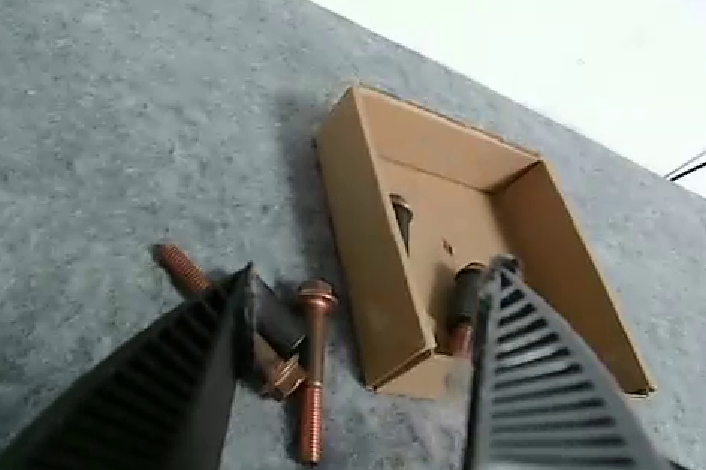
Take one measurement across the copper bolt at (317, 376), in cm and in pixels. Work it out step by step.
Real span ≈ 7.4 cm
Edges: (317, 280), (317, 463)
Span in pixels = 463 - 280 = 183 px
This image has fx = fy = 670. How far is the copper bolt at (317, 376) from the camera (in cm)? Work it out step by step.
Depth = focal length · real span / span in pixels = 670 · 7.4 / 183 = 27.1 cm
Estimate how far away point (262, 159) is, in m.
0.34
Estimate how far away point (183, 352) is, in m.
0.11
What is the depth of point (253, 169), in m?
0.34
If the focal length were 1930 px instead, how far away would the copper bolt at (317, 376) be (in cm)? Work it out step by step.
Depth = focal length · real span / span in pixels = 1930 · 7.4 / 183 = 78.0 cm
